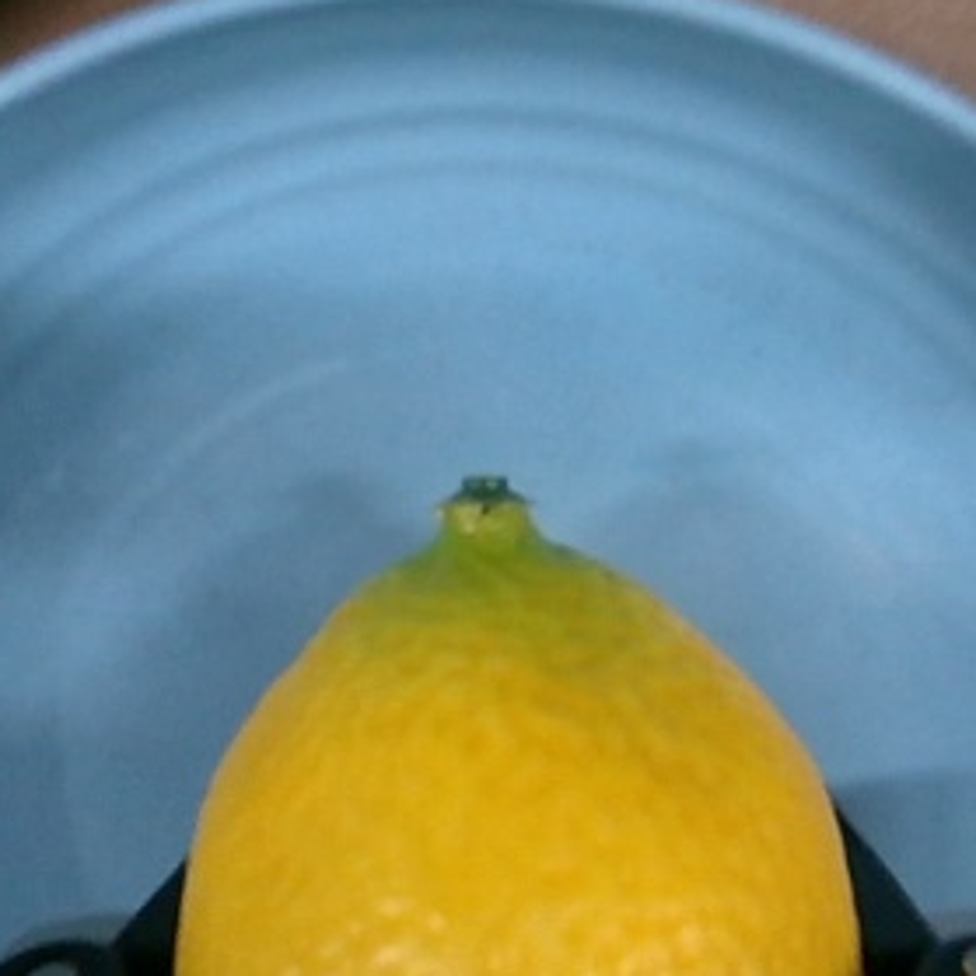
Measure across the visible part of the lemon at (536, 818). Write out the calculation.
Physical size ≈ 5.3 cm
Edges: (201, 818), (834, 818)
Apparent size = 834 - 201 = 633 px
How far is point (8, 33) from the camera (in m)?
0.16
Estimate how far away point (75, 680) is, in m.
0.15
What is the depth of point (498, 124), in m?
0.14
